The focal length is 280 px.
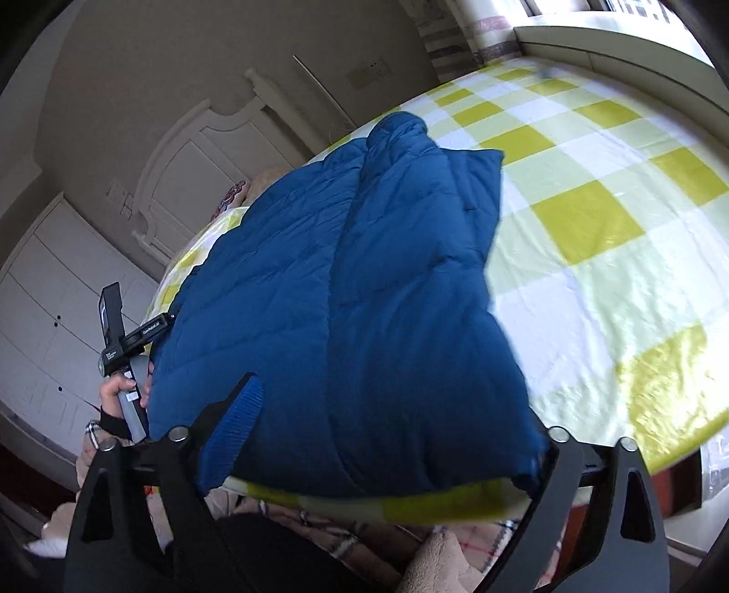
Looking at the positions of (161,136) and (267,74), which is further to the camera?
(161,136)

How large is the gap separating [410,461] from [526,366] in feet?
0.228

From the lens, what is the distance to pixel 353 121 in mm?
1098

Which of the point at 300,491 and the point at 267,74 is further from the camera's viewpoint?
the point at 267,74

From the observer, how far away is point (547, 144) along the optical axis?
0.574 ft

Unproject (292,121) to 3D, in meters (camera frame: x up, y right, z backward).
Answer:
(0.823, -0.329, -1.065)

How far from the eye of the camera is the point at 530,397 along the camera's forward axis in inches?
4.13

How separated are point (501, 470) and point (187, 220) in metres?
1.952

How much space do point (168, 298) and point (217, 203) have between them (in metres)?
1.125

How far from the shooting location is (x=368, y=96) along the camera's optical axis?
100.5 cm

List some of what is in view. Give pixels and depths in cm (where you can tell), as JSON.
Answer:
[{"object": "checked bedspread", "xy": [588, 219], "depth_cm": 12.4}, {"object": "blue puffer jacket", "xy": [365, 297]}]

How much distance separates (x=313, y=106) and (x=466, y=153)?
47.37 inches

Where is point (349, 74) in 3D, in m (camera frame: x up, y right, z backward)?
(0.985, -0.067, -0.927)

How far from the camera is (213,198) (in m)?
1.393

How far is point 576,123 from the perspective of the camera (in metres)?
0.165

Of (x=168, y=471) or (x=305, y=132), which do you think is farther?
(x=305, y=132)

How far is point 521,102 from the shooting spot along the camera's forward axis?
23.3 cm

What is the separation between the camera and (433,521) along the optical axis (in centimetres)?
9.5
